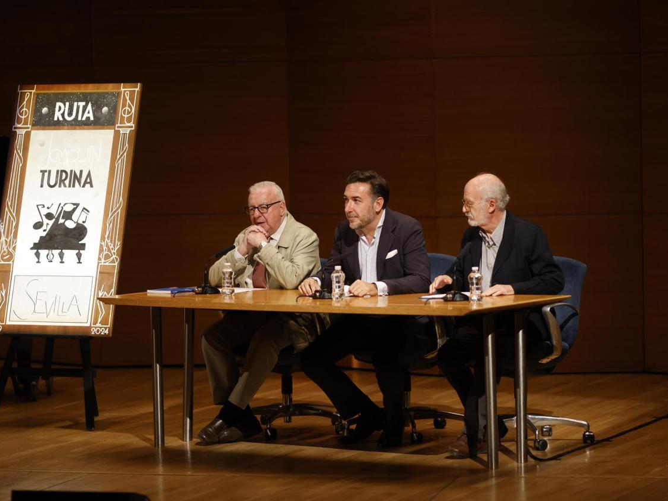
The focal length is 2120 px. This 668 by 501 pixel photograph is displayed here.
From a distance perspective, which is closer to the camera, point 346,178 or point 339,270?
point 339,270

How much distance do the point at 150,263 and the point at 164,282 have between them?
0.18m

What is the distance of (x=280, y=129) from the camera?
48.1 feet

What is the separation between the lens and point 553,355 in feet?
31.1

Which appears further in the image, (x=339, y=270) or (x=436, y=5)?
(x=436, y=5)

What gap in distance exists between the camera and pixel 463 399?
9.45 meters

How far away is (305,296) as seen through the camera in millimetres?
9856

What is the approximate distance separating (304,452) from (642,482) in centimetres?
195

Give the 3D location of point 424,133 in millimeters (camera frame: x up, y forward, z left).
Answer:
(752, 13681, -587)

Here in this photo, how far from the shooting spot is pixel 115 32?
575 inches

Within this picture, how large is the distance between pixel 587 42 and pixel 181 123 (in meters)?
2.95

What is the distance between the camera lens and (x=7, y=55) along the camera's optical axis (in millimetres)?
15006

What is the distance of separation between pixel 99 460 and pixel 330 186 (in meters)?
4.93

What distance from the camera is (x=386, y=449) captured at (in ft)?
32.5

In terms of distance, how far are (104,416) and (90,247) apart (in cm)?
106

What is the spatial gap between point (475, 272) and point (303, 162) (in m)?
5.45

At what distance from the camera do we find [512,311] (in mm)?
9115

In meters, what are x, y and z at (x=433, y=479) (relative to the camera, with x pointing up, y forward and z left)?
(-0.95, 8.78, -0.41)

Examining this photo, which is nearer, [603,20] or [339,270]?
[339,270]

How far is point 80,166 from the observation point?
11420 millimetres

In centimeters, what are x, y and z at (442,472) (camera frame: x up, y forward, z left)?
(-94, 900, -46)
